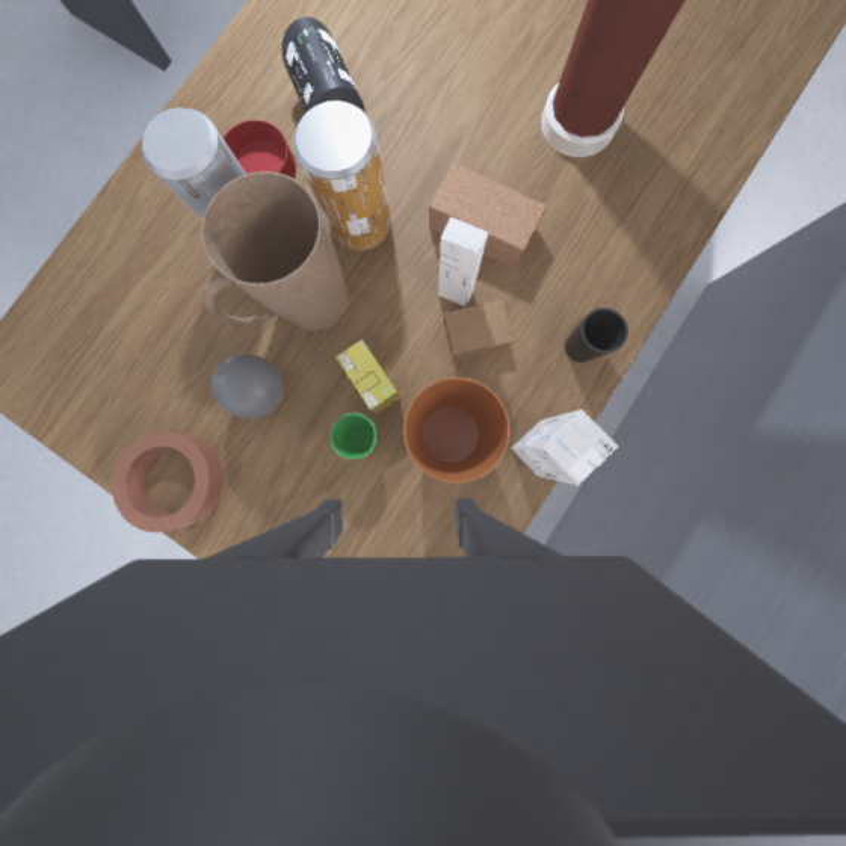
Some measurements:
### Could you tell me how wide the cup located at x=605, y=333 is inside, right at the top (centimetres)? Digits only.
4.1

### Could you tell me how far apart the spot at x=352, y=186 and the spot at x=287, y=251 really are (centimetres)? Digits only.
10.7

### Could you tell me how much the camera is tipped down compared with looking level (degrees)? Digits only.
85

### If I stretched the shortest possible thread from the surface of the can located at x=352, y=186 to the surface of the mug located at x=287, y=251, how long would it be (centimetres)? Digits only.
2.2

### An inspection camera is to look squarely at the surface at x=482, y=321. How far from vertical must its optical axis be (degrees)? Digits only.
0

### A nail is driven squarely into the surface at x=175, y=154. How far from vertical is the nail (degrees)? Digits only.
0

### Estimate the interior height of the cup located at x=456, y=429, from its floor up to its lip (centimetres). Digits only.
8.4

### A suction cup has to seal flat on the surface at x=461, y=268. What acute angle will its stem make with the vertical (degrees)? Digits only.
90

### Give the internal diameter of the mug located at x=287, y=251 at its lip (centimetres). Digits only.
9.5

